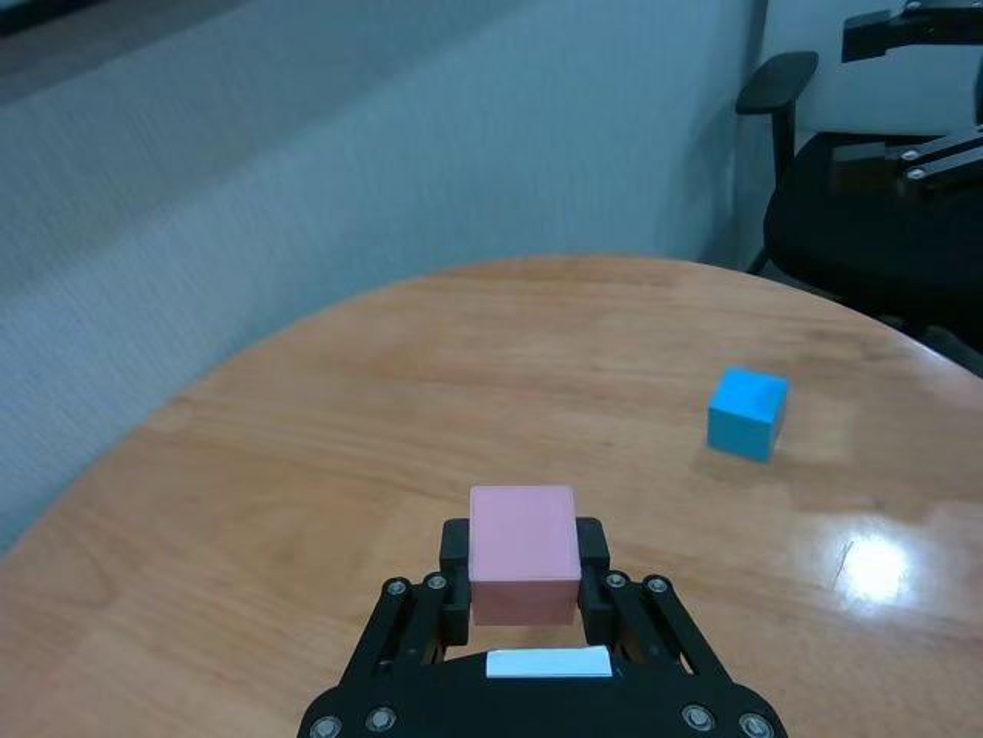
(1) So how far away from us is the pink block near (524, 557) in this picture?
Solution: 16.2 cm
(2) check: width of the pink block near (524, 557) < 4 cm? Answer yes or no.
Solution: yes
